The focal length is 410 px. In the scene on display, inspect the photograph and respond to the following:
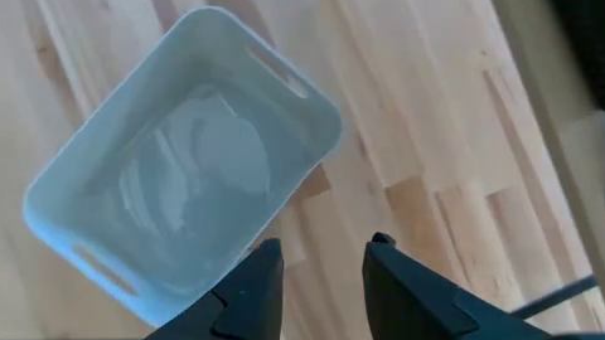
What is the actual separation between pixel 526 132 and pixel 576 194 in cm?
17.6

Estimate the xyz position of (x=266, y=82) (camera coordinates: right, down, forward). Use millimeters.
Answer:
(-31, -74, 352)

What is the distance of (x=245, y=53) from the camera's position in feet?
1.063

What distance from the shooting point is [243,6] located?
0.368 metres

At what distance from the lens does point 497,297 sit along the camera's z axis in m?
0.389

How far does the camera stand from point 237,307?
6.7cm

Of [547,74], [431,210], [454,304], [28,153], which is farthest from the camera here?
[431,210]

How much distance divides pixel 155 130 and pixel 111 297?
14.5 cm

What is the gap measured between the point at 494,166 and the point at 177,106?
0.980 ft

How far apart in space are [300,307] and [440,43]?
278 millimetres

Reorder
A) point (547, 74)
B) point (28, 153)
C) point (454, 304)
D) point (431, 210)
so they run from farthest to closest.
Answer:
point (431, 210)
point (28, 153)
point (547, 74)
point (454, 304)

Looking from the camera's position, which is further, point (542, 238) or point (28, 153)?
point (542, 238)

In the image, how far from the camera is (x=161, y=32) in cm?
35.4

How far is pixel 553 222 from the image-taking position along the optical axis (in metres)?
0.404

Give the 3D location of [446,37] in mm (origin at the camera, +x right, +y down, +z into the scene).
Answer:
(137, -126, 398)

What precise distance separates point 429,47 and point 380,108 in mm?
78

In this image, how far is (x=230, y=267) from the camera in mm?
346

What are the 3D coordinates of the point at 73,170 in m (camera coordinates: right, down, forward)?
(-0.171, 0.000, 0.300)

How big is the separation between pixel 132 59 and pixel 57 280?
0.639ft

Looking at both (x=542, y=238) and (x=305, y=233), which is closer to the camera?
(x=305, y=233)

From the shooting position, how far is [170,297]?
33.6cm

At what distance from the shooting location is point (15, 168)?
1.070 feet

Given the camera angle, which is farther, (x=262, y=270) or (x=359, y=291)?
(x=359, y=291)
